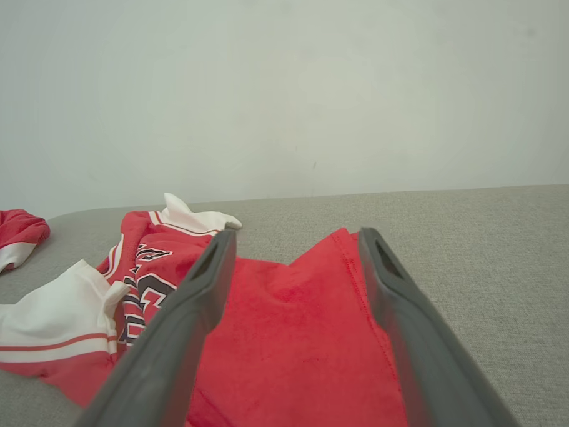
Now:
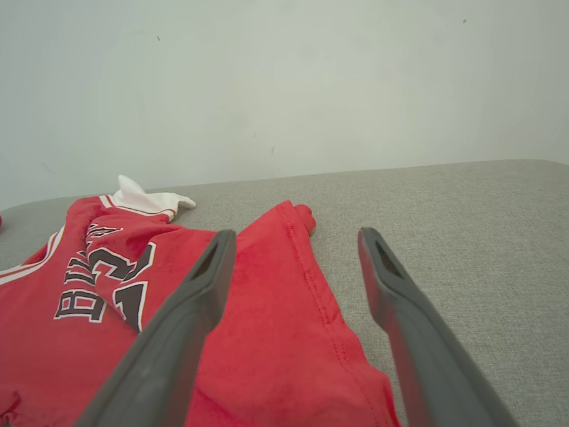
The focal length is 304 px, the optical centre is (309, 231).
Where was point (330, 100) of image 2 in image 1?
[378, 117]
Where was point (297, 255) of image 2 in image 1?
[359, 293]
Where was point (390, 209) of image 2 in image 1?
[456, 240]
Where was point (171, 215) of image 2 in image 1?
[218, 236]
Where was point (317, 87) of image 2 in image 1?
[366, 104]
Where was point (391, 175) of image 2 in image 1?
[450, 200]
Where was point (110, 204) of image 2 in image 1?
[158, 221]
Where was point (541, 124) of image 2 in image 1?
out of view
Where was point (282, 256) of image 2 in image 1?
[342, 293]
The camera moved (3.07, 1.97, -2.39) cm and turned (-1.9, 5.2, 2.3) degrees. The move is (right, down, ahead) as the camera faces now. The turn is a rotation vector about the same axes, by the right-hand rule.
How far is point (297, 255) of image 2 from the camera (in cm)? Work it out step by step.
Match in image 1: (359, 293)
Lens distortion: small
Without the rotation = (359, 293) rotated by (1.9, -5.2, -2.3) degrees = (333, 280)
Parallax in x = 333 − 297 = 36 px
Pixels from centre = 333 − 309 = 24 px
Depth = (focal length × move right − pixels from centre × move ahead) ÷ parallax = (304 × 3.07 − 24 × (-2.39)) ÷ 36 = (933.28 − (-57.36)) ÷ 36 = 990.64 ÷ 36 = 27.5 cm
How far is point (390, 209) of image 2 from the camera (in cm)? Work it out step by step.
Match in image 1: (456, 240)
Lens distortion: small
Without the rotation = (456, 240) rotated by (1.9, -5.2, -2.3) degrees = (423, 225)
Parallax in x = 423 − 390 = 33 px
Pixels from centre = 423 − 309 = 114 px
Depth = (focal length × move right − pixels from centre × move ahead) ÷ parallax = (304 × 3.07 − 114 × (-2.39)) ÷ 33 = (933.28 − (-272.46)) ÷ 33 = 1205.74 ÷ 33 = 36.5 cm
